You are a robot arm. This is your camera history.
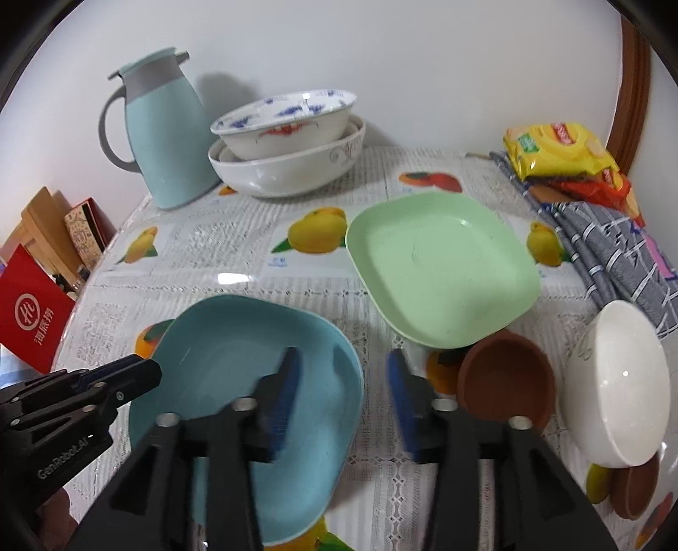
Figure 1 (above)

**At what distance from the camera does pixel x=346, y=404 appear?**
5.2 inches

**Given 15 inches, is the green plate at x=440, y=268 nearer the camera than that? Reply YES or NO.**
YES

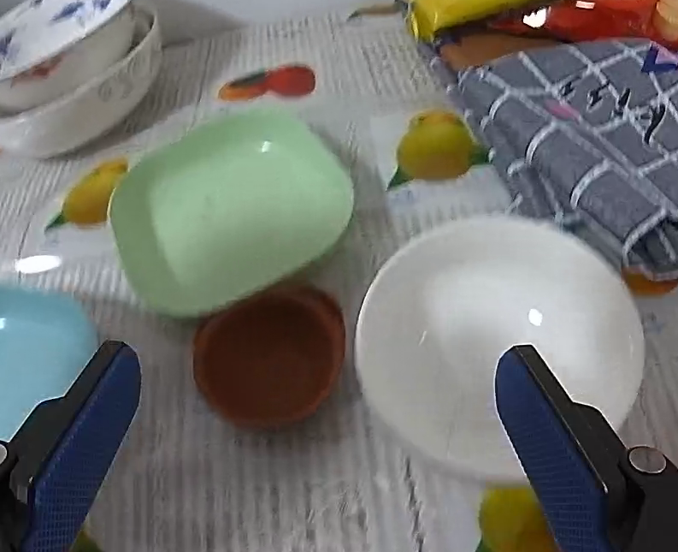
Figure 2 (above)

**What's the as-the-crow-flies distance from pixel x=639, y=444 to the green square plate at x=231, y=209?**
11.0 inches

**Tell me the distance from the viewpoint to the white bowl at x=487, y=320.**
10.1 inches

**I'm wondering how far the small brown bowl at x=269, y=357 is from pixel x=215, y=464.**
2.4 inches

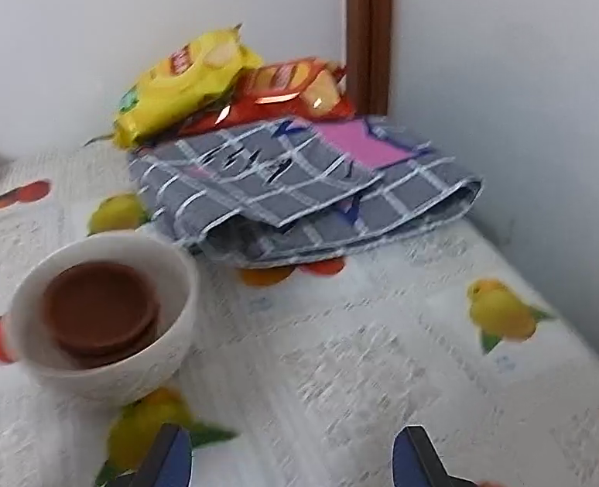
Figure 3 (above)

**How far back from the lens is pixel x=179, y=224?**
13.2 inches

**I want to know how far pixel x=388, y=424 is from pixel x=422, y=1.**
21.3 inches

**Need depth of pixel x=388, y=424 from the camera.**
9.8 inches

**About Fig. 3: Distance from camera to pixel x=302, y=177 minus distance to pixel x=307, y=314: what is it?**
3.7 inches

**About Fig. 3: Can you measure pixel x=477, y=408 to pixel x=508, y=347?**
2.2 inches

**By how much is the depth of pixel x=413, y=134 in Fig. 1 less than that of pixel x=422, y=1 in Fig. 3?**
7.7 inches

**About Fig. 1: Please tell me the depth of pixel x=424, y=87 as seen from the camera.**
11.9 inches

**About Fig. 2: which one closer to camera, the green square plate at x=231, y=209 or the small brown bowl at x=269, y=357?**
the small brown bowl

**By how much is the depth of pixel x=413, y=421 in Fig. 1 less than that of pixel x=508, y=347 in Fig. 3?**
8.5 inches

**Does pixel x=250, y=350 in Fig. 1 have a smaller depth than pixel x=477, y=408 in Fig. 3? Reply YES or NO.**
YES

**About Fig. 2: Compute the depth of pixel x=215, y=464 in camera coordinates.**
9.6 inches

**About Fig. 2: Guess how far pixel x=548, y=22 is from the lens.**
15.2 inches

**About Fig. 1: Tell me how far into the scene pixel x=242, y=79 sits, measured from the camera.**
11.3 inches

